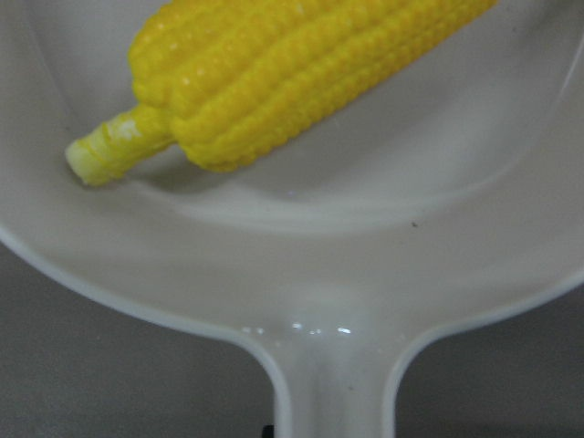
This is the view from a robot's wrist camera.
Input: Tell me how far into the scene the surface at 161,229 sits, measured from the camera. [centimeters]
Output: Approximately 15.1 centimeters.
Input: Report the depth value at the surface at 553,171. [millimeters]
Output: Somewhere near 155 millimeters.
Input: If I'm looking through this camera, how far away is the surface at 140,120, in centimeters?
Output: It's about 13.4 centimeters away.
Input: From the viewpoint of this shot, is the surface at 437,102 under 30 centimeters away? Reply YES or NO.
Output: YES
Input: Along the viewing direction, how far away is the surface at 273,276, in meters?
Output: The camera is 0.147 meters from the surface at 273,276.
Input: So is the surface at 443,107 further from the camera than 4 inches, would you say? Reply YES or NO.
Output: YES
